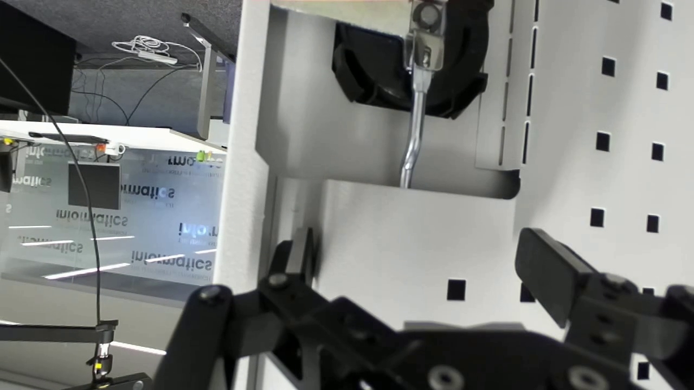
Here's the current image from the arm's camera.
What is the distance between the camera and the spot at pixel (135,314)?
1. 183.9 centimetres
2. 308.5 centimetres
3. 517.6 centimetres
2
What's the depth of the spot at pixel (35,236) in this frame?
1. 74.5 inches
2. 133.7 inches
2
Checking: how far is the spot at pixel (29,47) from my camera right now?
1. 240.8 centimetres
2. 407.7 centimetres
1
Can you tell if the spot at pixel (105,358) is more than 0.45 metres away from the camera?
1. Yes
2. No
1
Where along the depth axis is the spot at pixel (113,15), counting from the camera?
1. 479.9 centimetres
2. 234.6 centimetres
2
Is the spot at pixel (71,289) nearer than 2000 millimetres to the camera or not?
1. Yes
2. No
2
